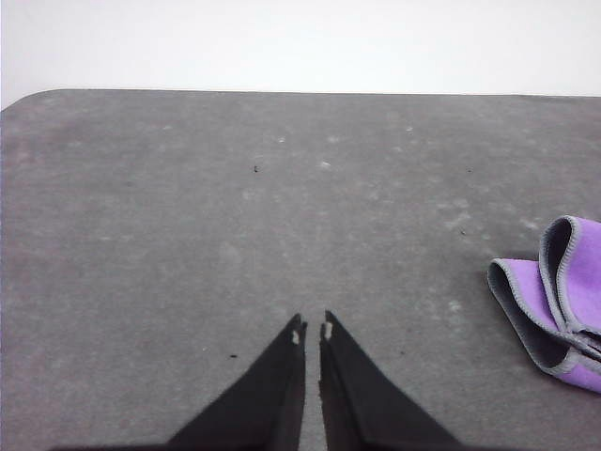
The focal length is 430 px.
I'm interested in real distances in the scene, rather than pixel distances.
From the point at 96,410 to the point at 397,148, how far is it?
16.49 inches

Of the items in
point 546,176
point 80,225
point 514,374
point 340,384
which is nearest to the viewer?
point 340,384

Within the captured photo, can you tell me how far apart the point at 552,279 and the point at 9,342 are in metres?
0.346

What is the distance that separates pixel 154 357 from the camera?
252 millimetres

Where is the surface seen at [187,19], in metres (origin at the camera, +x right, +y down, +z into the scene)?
(-0.183, -0.300, 0.627)

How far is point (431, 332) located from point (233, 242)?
0.551ft

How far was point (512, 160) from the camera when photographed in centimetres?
50.9

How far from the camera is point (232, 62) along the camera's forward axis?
663mm

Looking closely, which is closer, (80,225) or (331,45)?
(80,225)

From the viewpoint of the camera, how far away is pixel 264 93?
0.689 m

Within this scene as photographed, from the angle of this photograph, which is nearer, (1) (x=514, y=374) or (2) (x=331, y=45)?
(1) (x=514, y=374)

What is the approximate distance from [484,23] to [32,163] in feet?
2.114

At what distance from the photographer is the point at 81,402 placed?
0.738ft

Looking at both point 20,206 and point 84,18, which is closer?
point 20,206

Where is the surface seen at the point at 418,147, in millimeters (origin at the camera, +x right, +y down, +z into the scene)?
(131, -95, 529)

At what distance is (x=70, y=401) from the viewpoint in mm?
225

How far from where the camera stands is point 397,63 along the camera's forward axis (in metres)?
0.683

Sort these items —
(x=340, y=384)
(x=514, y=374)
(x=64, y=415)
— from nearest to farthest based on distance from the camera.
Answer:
(x=340, y=384) → (x=64, y=415) → (x=514, y=374)

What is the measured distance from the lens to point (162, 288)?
0.300 metres

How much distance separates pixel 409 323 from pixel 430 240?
10.4cm

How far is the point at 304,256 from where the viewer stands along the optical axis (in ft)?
1.109

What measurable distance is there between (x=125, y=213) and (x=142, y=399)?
196mm

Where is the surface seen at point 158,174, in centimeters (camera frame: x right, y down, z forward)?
(-16.0, -5.2, 44.3)
